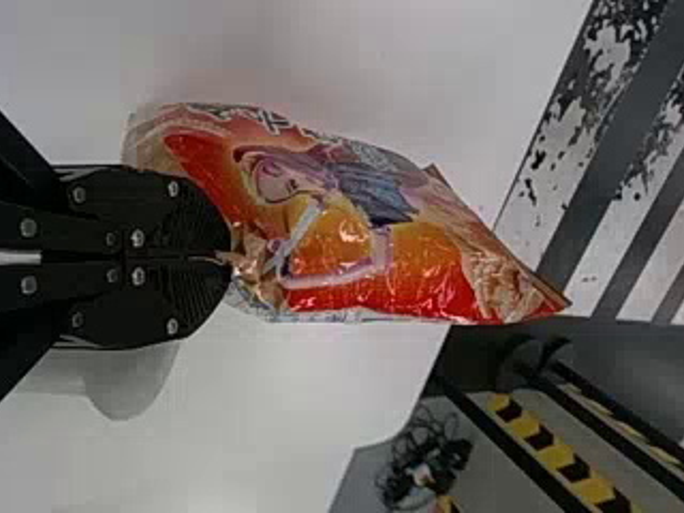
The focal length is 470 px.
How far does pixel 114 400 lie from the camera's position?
0.958 ft

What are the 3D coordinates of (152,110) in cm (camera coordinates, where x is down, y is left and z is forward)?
(-9.0, 11.6, 29.3)

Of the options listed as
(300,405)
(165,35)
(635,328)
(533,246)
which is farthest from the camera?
(635,328)

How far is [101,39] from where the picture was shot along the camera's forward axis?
0.268m

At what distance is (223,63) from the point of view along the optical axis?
30.5 cm

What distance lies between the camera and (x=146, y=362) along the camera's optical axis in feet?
0.987

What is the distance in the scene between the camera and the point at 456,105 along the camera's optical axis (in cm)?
41.3

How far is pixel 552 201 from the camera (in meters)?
1.829

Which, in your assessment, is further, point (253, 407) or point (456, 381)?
point (456, 381)

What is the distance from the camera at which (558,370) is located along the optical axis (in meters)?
2.407

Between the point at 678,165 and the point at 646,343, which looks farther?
the point at 646,343

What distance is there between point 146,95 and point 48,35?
0.177 ft

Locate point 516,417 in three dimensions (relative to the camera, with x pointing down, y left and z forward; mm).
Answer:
(770, -831, 2155)

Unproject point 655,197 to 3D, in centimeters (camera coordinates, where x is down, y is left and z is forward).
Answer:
(-30.2, -160.4, 225.4)

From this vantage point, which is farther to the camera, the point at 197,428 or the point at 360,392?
the point at 360,392

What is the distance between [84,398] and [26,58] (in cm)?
23.7

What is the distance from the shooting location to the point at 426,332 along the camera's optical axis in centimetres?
53.6

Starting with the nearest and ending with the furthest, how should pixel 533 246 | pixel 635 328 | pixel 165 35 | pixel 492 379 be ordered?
pixel 165 35, pixel 533 246, pixel 492 379, pixel 635 328

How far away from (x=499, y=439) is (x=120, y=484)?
4.043 feet

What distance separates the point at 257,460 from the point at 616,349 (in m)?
3.039

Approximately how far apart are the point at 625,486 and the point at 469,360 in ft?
2.720

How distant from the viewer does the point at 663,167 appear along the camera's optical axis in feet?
7.137

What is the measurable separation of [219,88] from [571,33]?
0.355m
